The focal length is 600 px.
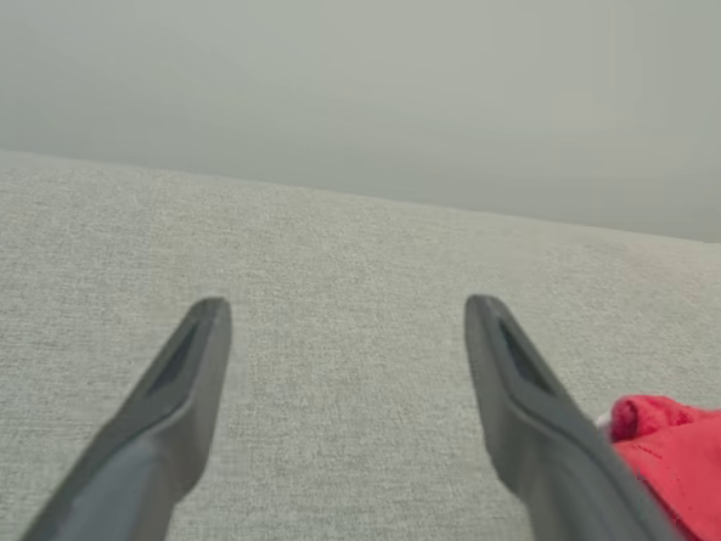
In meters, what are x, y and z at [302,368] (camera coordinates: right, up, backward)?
(-0.027, -0.045, -0.269)

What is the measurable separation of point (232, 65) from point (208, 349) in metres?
0.566

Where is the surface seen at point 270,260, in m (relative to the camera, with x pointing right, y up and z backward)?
(-0.051, 0.006, -0.334)

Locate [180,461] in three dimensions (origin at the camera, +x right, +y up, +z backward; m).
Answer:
(-0.024, -0.026, -0.078)

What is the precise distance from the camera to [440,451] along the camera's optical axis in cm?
25.0

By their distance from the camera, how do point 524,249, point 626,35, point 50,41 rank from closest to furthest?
point 524,249 < point 50,41 < point 626,35

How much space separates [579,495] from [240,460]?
0.172 metres

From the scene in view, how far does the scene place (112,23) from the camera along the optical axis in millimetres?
562

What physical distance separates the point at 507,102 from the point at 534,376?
24.29 inches

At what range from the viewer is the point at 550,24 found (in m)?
0.616

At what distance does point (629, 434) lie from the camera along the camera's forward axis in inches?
10.51

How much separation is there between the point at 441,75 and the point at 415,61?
0.109ft

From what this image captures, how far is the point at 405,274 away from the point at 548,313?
0.089 metres

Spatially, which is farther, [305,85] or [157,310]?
[305,85]

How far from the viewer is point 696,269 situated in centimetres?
49.7

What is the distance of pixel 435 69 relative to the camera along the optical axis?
2.061 feet

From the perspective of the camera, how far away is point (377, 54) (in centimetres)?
61.2

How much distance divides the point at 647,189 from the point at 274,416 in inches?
25.78

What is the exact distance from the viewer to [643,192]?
74.8 centimetres

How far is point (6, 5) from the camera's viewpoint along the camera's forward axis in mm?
540

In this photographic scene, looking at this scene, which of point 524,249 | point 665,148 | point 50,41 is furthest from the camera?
point 665,148

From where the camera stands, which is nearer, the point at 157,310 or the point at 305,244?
the point at 157,310

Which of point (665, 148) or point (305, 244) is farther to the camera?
point (665, 148)
